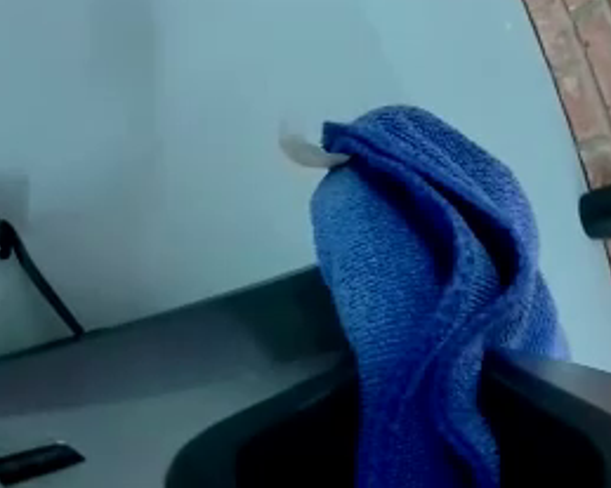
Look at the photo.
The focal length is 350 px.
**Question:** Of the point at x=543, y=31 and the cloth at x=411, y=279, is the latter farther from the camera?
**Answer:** Nope

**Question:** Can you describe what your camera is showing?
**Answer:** A blue cloth is bunched up between your dark gripper fingers, next to a small whitish hook-like piece on a pale, smooth surface, with some brickwork at the edge of the view.

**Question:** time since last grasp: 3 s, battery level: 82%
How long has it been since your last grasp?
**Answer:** 3 seconds

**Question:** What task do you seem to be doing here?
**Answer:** Hanging or handling a cloth

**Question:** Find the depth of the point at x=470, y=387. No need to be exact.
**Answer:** Close to 3 inches.

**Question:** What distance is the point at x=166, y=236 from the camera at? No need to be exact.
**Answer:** I'd estimate 7 inches.

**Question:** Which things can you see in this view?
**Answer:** I can see a blue cloth, dark gripper fingers, a small whitish hook-like piece, a pale surface, a thin dark cable-like strip and some reddish brick.

